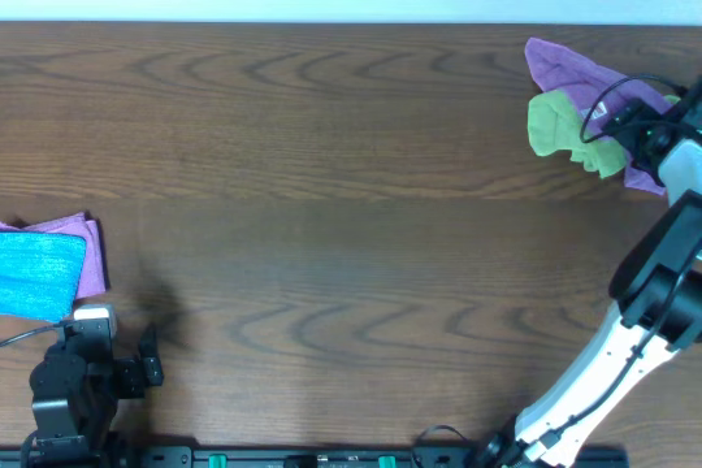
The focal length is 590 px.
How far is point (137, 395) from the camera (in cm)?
74.4
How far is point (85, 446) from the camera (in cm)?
61.0
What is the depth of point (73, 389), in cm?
59.5
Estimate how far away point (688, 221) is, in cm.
55.0
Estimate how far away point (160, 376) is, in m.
0.753
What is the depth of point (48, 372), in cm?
60.9
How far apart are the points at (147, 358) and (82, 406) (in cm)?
13.7
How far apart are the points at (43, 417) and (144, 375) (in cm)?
17.9
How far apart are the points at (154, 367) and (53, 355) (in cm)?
14.5
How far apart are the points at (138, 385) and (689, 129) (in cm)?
73.8
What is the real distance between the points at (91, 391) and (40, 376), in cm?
5.4
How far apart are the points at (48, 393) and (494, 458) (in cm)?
50.8
